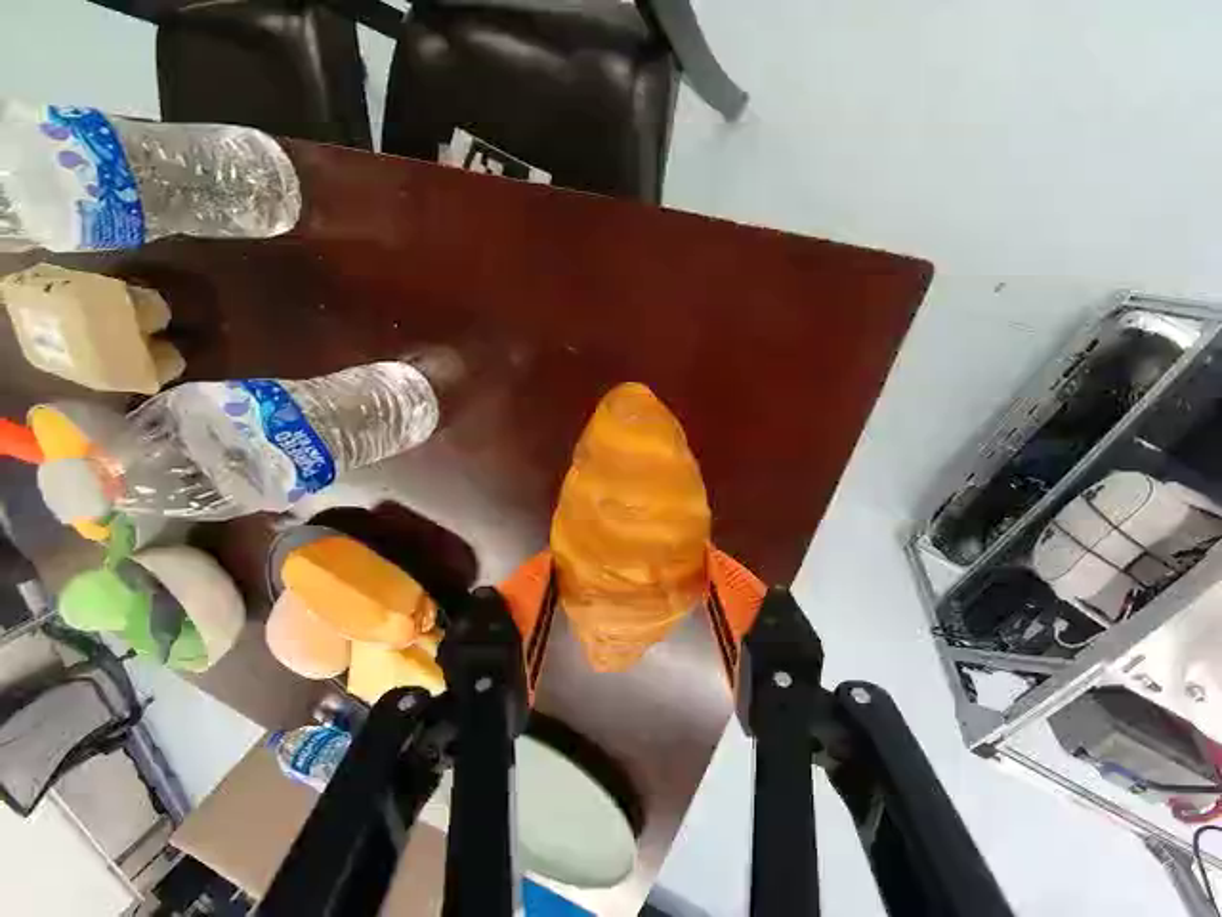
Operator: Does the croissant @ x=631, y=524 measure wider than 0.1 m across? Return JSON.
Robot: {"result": false}
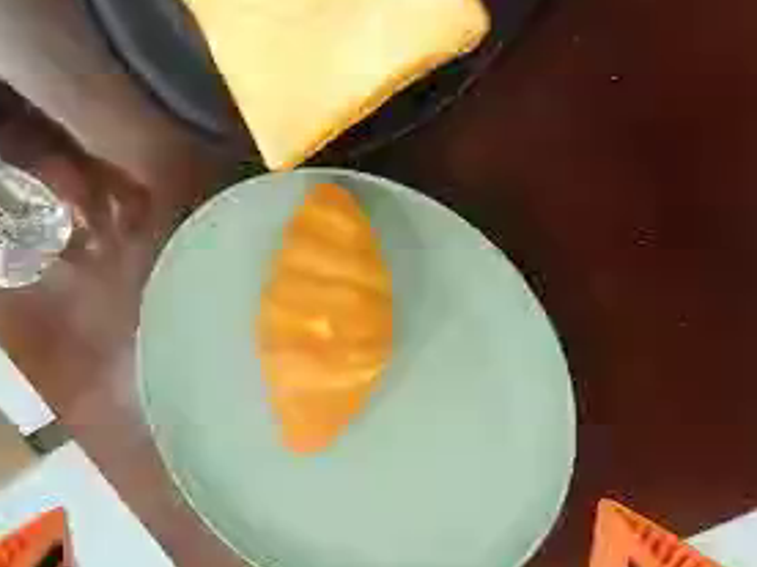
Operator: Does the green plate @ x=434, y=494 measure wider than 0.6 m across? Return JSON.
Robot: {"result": false}
